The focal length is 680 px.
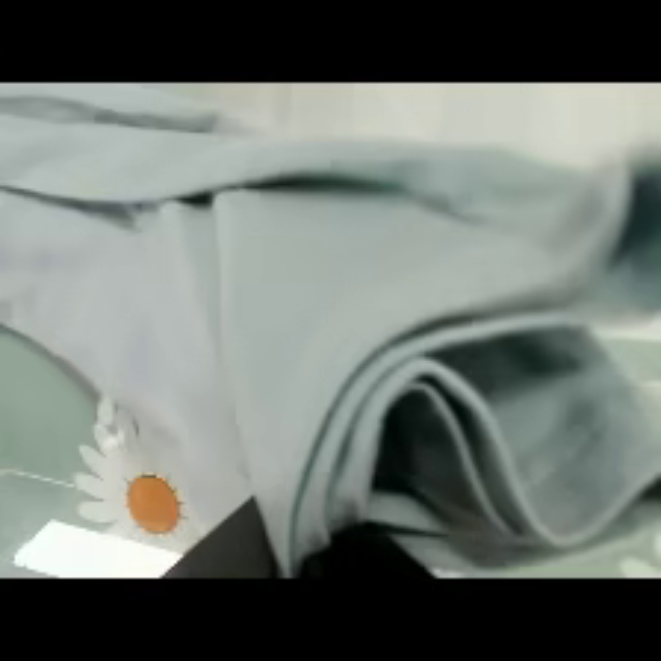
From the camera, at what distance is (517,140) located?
313 mm

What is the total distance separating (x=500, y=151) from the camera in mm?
316

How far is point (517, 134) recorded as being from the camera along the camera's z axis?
312mm

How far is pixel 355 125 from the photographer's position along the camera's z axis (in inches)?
13.38

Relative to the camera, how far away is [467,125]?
319mm

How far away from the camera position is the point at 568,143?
30.4 centimetres

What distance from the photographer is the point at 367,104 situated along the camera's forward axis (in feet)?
1.098

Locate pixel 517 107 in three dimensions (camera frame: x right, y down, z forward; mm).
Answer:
(105, -119, 309)

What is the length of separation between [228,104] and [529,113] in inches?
6.08

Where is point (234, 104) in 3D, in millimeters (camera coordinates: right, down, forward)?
(-28, -141, 363)

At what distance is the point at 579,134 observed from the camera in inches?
11.86

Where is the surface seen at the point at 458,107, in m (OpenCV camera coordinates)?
(0.081, -0.122, 0.319)

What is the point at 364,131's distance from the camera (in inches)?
13.32
